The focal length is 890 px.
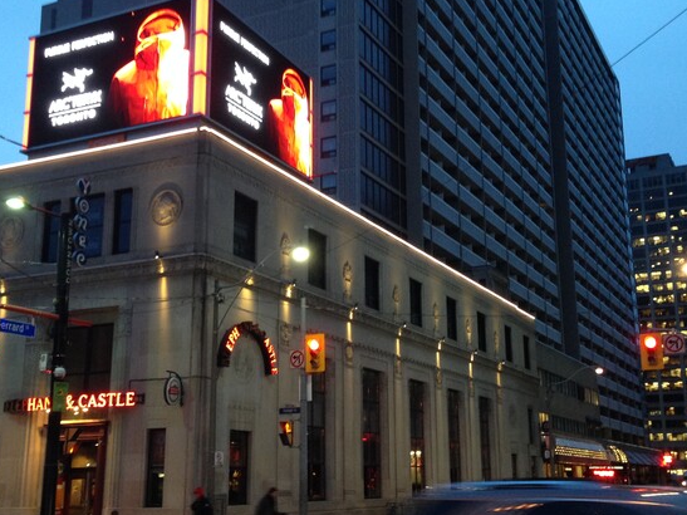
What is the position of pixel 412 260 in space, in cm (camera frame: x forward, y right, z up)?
(4347, 338, -15)

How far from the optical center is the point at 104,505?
89.1 ft

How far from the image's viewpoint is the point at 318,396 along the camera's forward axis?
112 feet

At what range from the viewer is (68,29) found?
116 ft

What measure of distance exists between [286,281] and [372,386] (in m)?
8.48

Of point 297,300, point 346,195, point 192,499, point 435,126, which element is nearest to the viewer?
point 192,499

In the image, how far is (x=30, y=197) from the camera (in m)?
31.8

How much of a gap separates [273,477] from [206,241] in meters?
8.46

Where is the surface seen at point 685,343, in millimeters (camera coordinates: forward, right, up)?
(28391, 10919, -2749)

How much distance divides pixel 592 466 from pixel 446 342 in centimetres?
3627

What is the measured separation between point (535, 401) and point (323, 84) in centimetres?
2859

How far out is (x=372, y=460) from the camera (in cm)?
3762

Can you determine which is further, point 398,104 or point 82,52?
point 398,104

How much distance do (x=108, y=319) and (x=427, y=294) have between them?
19575 mm

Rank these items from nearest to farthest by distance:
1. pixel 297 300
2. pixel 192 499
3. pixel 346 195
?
1. pixel 192 499
2. pixel 297 300
3. pixel 346 195

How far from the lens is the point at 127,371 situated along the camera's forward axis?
28172 mm

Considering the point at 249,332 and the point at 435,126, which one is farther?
the point at 435,126

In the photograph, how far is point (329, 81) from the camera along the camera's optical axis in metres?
68.4

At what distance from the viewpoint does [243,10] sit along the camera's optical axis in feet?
241

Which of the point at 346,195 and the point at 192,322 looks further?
the point at 346,195

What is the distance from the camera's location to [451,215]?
79.2 metres

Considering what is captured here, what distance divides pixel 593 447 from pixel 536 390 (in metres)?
21.9

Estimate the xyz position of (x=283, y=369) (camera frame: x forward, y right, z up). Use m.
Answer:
(31.73, -2.15, -4.01)
